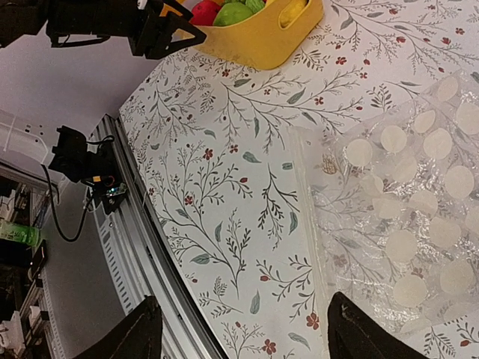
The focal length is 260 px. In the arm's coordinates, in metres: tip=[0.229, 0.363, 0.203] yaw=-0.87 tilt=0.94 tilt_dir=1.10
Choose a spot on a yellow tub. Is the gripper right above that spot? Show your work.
Yellow tub: at (257, 43)
Where the gripper would land: (328, 286)
Error right in the image: about -0.032 m
Error up in the image: about 0.310 m
Image right, in the arm's axes = (cos(yaw), sin(yaw)) = (cos(-0.87), sin(-0.87)) = (0.645, -0.764)
Image up, in the arm's axes = (-sin(yaw), cos(yaw)) = (0.764, 0.645)
Move = error right * image right + error up * image up = -0.032 * (0.645, -0.764) + 0.310 * (0.764, 0.645) = (0.216, 0.224) m
Target = tip + move = (0.229, 0.363) + (0.216, 0.224) = (0.445, 0.587) m
Distance to move = sqrt(0.216^2 + 0.224^2) = 0.311 m
Lined up (within 0.02 m)? 0.311 >= 0.02, so no
